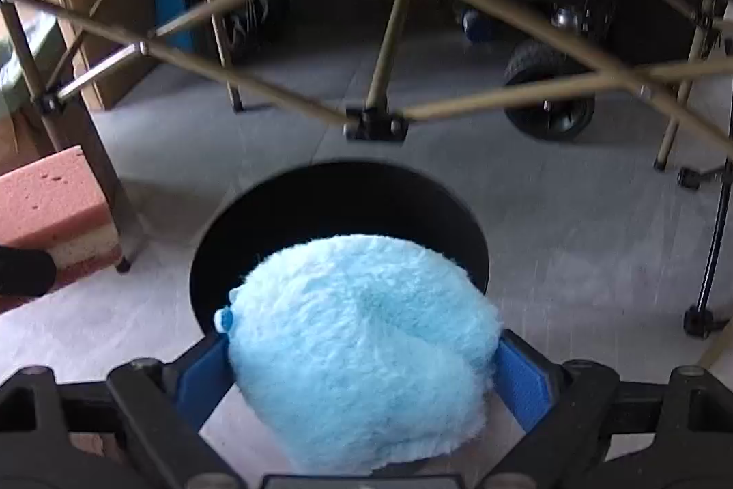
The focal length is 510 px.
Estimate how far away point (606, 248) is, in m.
0.705
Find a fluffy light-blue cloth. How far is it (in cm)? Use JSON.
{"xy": [362, 347], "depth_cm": 11.5}
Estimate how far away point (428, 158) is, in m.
0.868
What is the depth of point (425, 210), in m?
0.435
